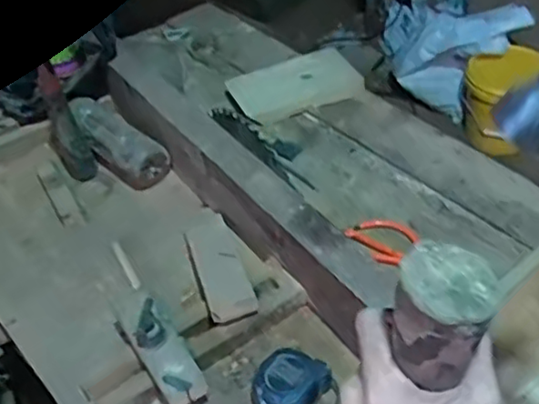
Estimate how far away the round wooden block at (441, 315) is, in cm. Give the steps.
Edge pixels: (466, 249), (407, 377)
Actual size ≈ 7.0 cm
Size in the image = √((466 - 407)² + (377 - 249)²) = 141 px
Focal length ≈ 640 px
Distance = focal length · actual size / size in the image = 640 · 7.0 / 141 = 31.8 cm
